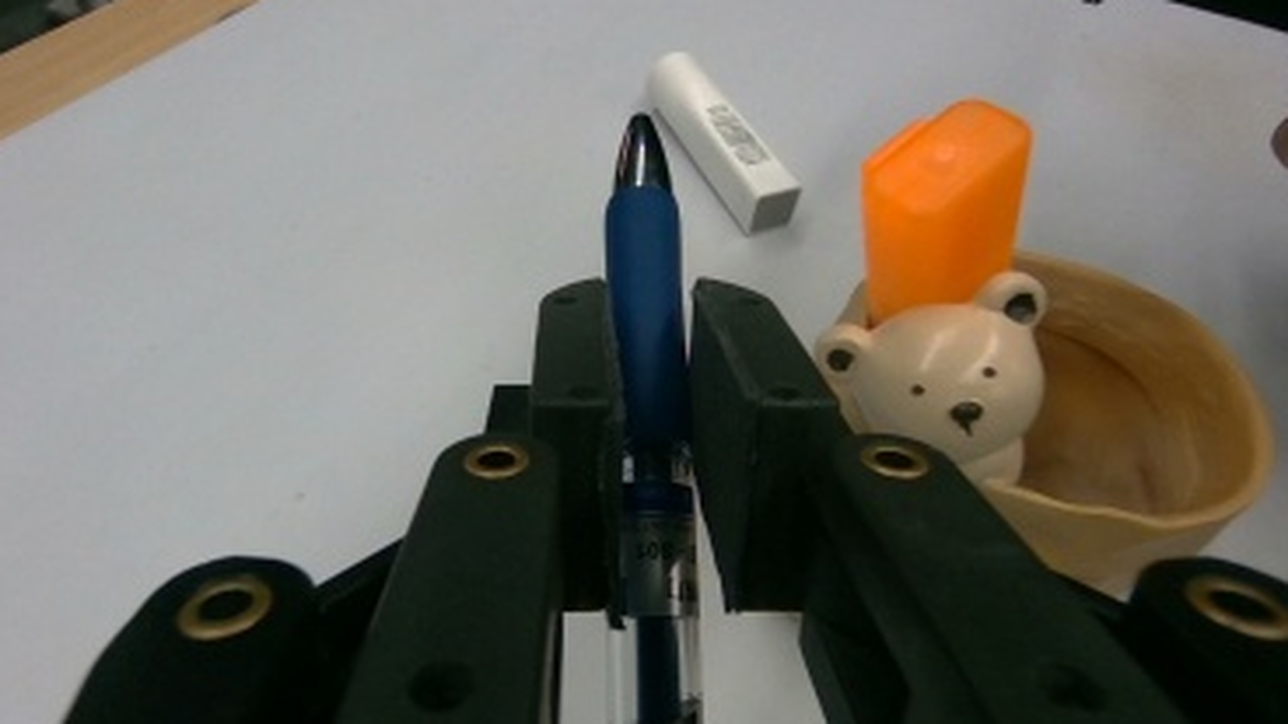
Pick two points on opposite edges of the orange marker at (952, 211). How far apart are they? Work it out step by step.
Actual span ≈ 2.4 cm
Edges: (867, 215), (1017, 209)
Apparent span = √((1017 - 867)² + (215 - 209)²) = 150 px
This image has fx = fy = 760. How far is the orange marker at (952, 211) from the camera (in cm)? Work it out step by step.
Distance from the camera = focal length × actual span / apparent span = 760 × 2.4 / 150 = 12.2 cm
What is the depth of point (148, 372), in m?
0.234
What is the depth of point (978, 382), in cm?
11.4
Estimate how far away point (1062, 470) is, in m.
0.177
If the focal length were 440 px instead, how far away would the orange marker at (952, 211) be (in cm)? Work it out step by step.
Distance from the camera = focal length × actual span / apparent span = 440 × 2.4 / 150 = 7.0 cm
